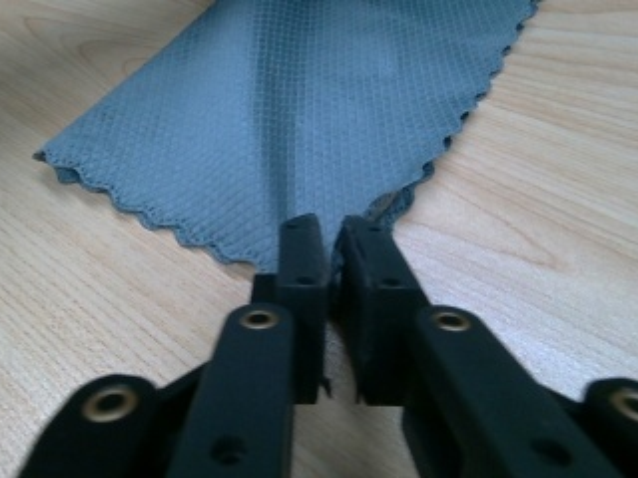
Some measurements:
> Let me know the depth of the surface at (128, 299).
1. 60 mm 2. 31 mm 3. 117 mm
3.
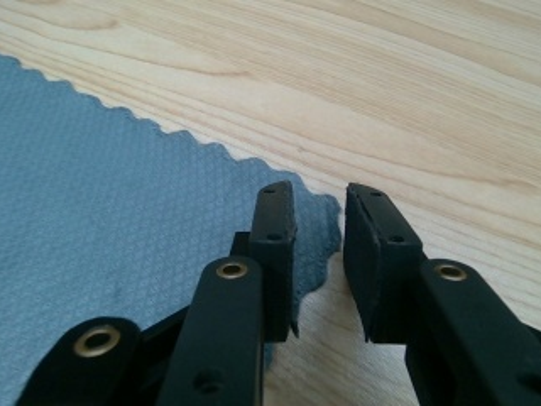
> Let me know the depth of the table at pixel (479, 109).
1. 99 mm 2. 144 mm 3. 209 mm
2.
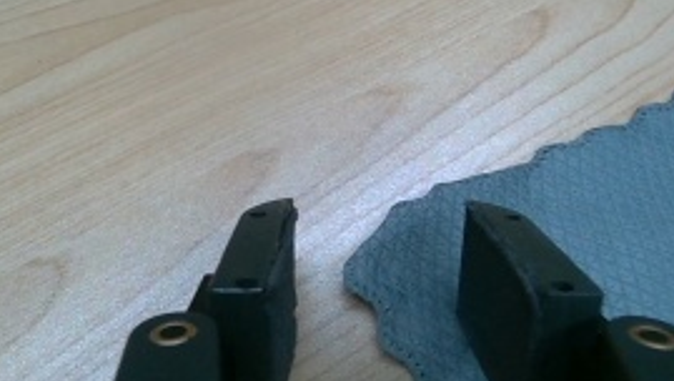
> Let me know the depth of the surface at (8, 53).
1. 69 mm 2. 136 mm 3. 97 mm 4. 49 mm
2.
